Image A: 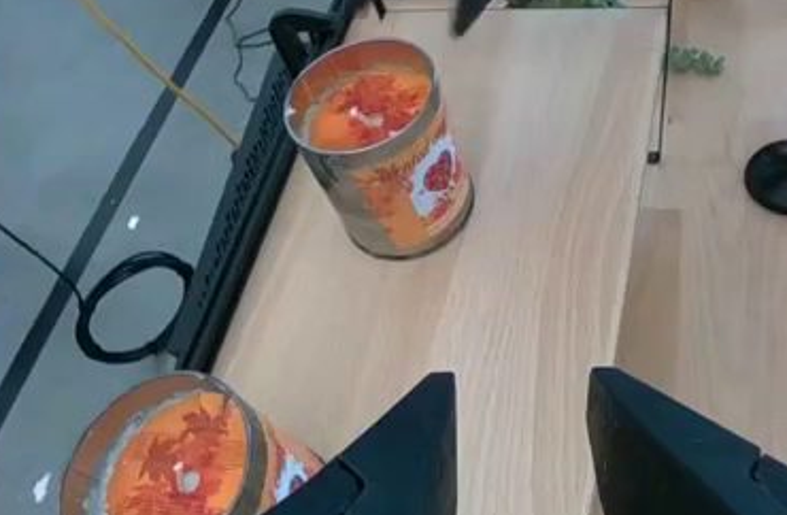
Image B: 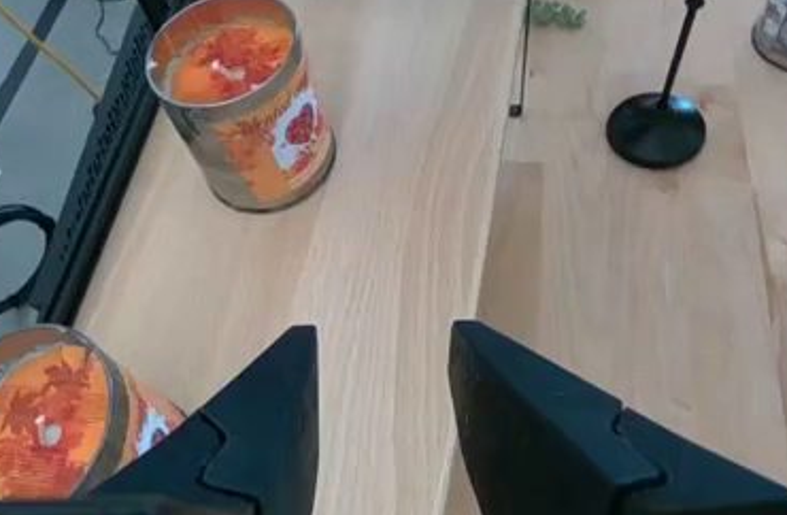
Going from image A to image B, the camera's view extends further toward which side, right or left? right
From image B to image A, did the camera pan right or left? left
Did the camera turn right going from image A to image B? yes
